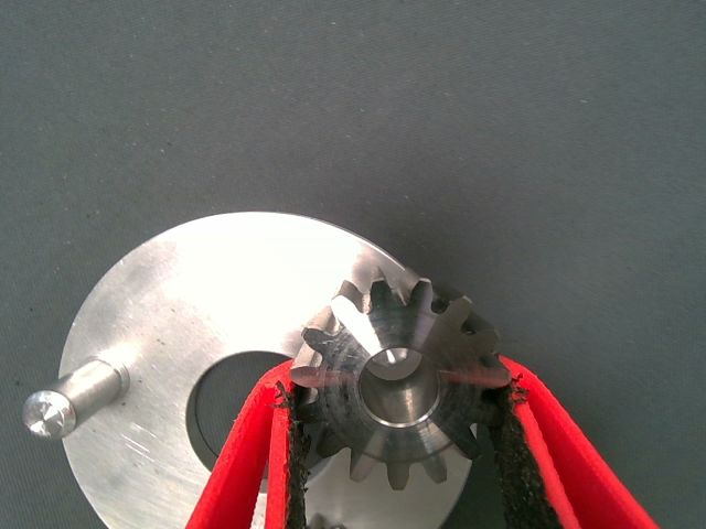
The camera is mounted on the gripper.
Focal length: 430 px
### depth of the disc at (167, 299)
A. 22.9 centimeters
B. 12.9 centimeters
B.

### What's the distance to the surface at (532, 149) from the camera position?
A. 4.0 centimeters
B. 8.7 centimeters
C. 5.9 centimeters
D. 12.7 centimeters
D.

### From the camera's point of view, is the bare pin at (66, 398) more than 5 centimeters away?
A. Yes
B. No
A.

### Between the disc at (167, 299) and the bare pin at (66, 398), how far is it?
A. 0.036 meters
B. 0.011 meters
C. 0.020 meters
A.

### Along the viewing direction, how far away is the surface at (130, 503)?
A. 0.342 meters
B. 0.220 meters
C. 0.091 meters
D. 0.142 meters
D.

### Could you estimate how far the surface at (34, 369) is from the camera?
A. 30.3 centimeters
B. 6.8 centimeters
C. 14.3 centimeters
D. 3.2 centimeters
C.

